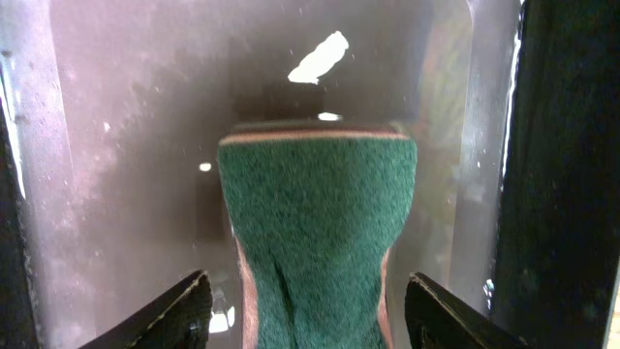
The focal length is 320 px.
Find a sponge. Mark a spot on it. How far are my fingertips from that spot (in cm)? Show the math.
Where the fingertips would meet: pixel (306, 288), depth ≈ 9.5 cm
Sponge: pixel (317, 175), depth ≈ 8.0 cm
Forward = object depth - fingertip depth = 8.0 - 9.5 = -1.5 cm
Right of the fingertips ≈ 0.3 cm
Down from the fingertips ≈ -3.4 cm
Total distance = √(forward² + right² + down²) = √((-1.5)² + 0.3² + (-3.4)²) = 3.7 cm
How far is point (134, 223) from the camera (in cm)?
11.0
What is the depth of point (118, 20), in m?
0.099
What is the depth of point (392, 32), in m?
0.107
